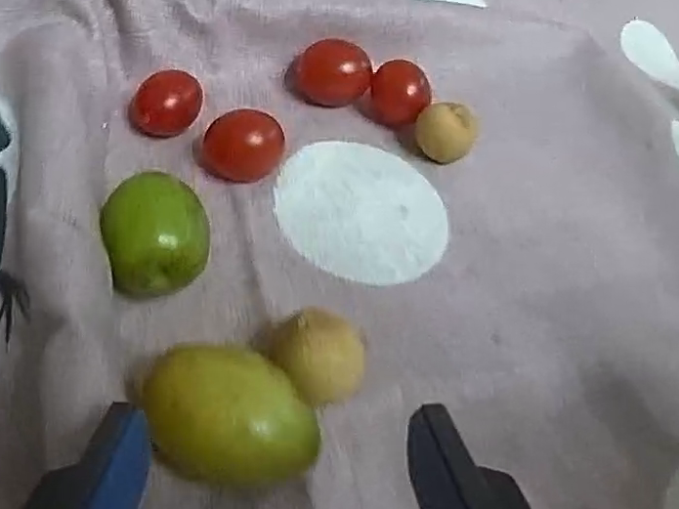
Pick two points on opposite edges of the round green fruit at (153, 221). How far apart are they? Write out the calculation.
Actual size: about 3.8 cm
Edges: (141, 172), (171, 294)
Size in the image = sqrt((171 - 141)^2 + (294 - 172)^2) = 126 px
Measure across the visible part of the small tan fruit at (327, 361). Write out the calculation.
Actual size: about 2.8 cm
Edges: (288, 316), (355, 393)
Size in the image = sqrt((355 - 288)^2 + (393 - 316)^2) = 102 px
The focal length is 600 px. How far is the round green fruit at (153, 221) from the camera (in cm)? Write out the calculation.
Distance from the camera = focal length * actual size / size in the image = 600 * 3.8 / 126 = 18.1 cm
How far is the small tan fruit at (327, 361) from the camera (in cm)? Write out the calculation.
Distance from the camera = focal length * actual size / size in the image = 600 * 2.8 / 102 = 16.5 cm
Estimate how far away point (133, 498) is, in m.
0.10
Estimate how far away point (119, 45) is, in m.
0.22
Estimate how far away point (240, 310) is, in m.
0.18
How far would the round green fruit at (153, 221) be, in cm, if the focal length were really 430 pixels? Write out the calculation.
Distance from the camera = focal length * actual size / size in the image = 430 * 3.8 / 126 = 13.0 cm
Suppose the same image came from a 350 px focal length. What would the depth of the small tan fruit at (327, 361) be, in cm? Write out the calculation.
Distance from the camera = focal length * actual size / size in the image = 350 * 2.8 / 102 = 9.6 cm
